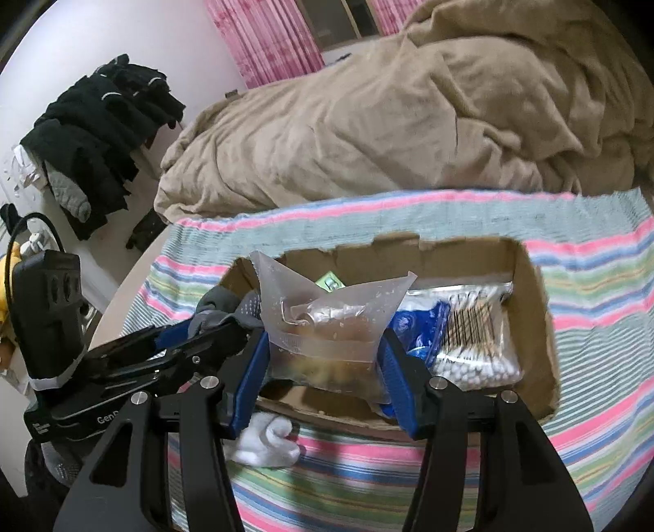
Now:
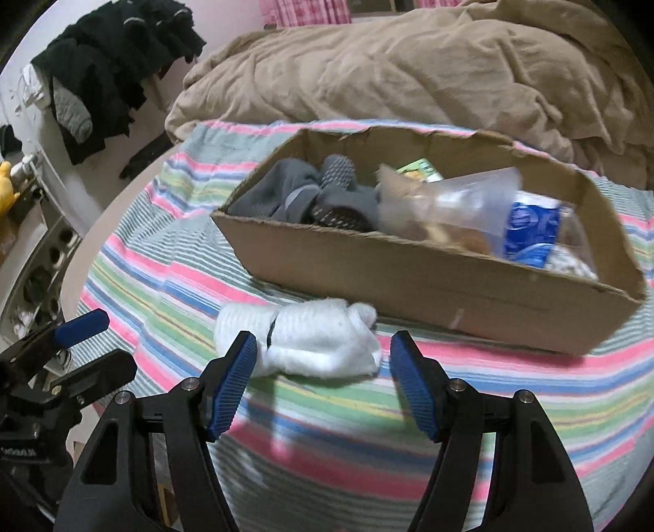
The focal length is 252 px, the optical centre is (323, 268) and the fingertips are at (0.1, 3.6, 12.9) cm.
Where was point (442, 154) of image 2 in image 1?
[349, 264]
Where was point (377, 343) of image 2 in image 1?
[293, 445]
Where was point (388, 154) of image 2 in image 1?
[307, 271]
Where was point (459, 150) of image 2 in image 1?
[364, 258]
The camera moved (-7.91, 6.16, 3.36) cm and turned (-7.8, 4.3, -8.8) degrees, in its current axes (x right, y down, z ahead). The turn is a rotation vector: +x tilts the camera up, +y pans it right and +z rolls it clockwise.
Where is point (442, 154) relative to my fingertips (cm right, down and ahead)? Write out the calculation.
Match in image 1: (349, 264)
Lens distortion: too large to triangulate
Estimated depth: about 16.4 cm
Right of the camera: about 9.1 cm
Down from the camera: about -8.8 cm
From the fingertips = (right, down, depth) - fingertips = (9.1, -8.8, 16.4) - (0.1, 3.6, 12.9) = (9.0, -12.4, 3.5) cm
Between the fingers? no
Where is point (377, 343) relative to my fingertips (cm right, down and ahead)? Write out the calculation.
Match in image 1: (293, 445)
Lens distortion: too large to triangulate
Estimated depth: about 12.4 cm
Right of the camera: about 2.8 cm
Down from the camera: about 3.9 cm
From the fingertips = (right, down, depth) - fingertips = (2.8, 3.9, 12.4) - (0.1, 3.6, 12.9) = (2.7, 0.3, -0.5) cm
Between the fingers? maybe
